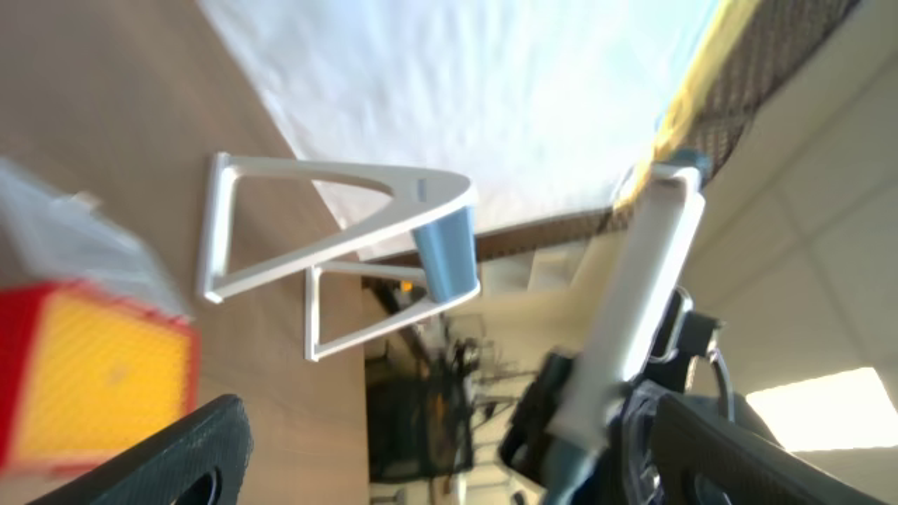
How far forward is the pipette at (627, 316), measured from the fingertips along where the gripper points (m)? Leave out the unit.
0.145
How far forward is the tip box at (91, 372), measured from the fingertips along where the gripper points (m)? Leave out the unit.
0.098
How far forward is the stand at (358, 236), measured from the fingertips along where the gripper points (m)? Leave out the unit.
0.328
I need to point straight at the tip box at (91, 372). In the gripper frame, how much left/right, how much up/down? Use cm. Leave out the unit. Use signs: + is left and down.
+18.6, +8.3
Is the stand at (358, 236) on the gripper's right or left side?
left
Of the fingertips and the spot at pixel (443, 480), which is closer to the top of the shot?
the fingertips
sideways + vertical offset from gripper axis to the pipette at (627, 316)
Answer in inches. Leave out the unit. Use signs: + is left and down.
-3.7, +2.7
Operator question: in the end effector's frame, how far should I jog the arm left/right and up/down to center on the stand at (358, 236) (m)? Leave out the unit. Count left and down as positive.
+0.101, +0.109
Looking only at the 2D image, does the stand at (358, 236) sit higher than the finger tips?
yes
